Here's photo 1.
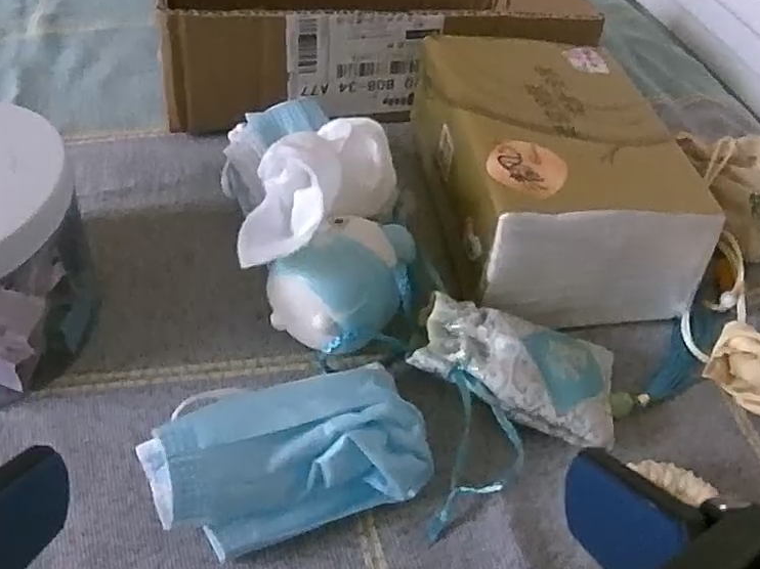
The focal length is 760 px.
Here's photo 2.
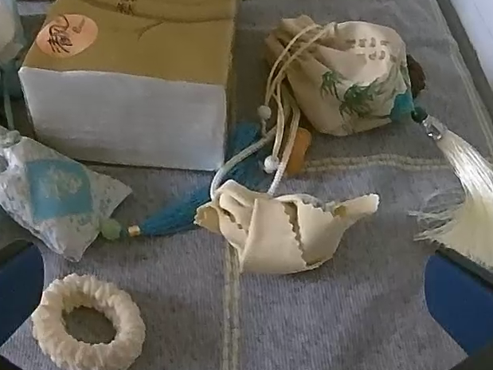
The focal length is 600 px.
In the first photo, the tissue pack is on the right.
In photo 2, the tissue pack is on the left.
